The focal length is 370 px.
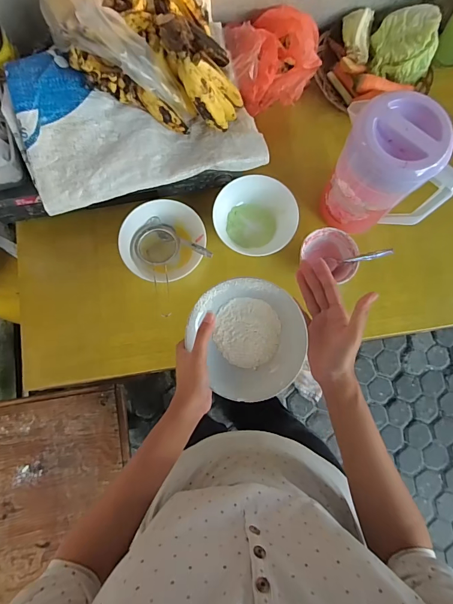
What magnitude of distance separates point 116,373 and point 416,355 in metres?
1.20

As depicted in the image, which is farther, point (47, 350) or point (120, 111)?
point (47, 350)

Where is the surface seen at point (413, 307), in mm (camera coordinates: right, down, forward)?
(324, 9, 635)

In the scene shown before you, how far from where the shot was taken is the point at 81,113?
54.5 cm

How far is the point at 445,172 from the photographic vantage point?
497 mm

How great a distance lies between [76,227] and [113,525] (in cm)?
48.6

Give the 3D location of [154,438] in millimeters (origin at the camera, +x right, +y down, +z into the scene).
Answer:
(-80, 151, 403)

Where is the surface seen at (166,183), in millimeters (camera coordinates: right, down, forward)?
(-91, -180, 552)

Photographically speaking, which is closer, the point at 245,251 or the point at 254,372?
the point at 254,372

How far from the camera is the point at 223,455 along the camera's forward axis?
473 millimetres

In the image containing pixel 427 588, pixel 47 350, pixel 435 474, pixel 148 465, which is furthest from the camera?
pixel 435 474

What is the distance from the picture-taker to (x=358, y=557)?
282mm

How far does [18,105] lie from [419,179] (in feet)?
1.84

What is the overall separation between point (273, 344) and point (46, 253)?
45.3 cm

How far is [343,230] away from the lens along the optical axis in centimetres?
61.7

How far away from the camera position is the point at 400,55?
667 mm

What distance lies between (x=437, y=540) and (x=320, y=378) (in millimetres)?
1322

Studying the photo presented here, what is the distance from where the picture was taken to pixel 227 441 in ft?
1.67

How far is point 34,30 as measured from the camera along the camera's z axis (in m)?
0.63

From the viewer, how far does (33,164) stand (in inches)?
20.81

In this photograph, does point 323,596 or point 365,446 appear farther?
point 365,446

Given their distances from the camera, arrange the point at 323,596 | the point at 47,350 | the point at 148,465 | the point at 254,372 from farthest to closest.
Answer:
the point at 47,350 → the point at 254,372 → the point at 148,465 → the point at 323,596

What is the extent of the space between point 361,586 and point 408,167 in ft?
1.45
